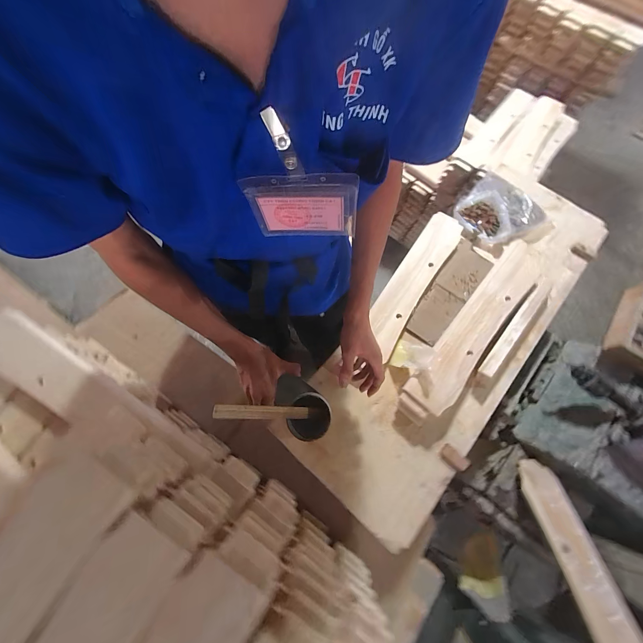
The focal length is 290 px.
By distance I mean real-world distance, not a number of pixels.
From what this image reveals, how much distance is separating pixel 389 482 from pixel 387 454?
0.164ft

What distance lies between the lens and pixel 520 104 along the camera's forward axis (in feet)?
3.457

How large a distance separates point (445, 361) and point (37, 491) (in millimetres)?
624

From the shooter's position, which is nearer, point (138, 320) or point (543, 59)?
point (138, 320)

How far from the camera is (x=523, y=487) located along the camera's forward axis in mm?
626

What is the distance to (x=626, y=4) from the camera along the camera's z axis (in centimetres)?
96.9

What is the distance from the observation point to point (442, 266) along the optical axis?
70.4 cm

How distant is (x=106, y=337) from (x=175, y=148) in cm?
66.2

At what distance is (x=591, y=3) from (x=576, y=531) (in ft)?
5.396

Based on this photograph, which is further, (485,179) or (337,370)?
(485,179)

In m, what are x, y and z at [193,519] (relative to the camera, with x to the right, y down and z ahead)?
(-0.145, 0.224, 0.324)

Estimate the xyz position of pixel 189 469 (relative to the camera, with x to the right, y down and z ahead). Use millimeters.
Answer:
(-200, 223, 433)

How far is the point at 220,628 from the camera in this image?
0.270 metres

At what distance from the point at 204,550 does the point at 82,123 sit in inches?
15.01

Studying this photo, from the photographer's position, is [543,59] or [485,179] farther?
[543,59]

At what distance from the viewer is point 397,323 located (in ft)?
2.093

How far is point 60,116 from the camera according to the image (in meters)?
0.175

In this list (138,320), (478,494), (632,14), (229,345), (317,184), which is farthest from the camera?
(632,14)

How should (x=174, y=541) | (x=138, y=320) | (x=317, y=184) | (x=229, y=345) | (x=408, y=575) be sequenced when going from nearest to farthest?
1. (x=317, y=184)
2. (x=174, y=541)
3. (x=229, y=345)
4. (x=408, y=575)
5. (x=138, y=320)

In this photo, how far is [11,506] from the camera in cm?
43.9

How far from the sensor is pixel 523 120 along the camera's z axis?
1039 mm

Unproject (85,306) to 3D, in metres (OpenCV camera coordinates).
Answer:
(-1.197, -0.078, 1.455)

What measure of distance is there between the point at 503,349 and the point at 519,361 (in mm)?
80
